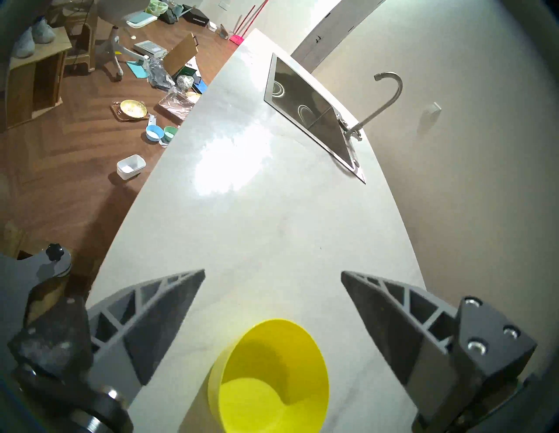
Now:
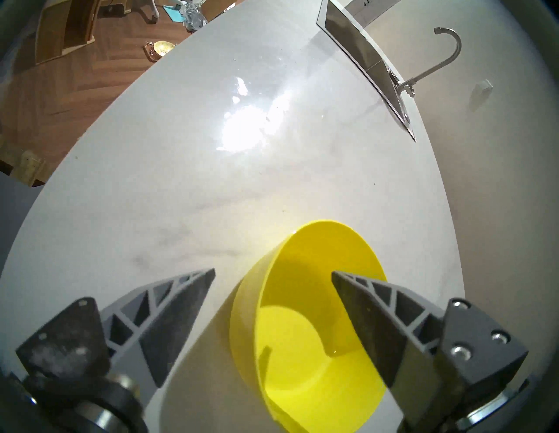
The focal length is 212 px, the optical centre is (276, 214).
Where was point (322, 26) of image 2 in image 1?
[269, 101]
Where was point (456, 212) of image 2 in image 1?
[418, 233]
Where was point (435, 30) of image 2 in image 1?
[376, 77]
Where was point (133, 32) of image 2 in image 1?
[99, 92]
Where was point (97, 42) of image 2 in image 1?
[64, 104]
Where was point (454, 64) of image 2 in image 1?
[402, 93]
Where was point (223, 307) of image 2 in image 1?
[203, 386]
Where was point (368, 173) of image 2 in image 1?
[315, 239]
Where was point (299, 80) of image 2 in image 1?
[248, 177]
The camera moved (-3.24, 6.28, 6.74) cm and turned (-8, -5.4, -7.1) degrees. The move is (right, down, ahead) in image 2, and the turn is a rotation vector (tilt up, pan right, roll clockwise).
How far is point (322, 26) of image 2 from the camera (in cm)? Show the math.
In image 1: (269, 101)
Lens distortion: too large to triangulate
Depth by eye ≈ 42.3 cm
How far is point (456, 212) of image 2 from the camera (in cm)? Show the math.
In image 1: (418, 233)
Lens distortion: too large to triangulate
Depth by eye ≈ 83.5 cm
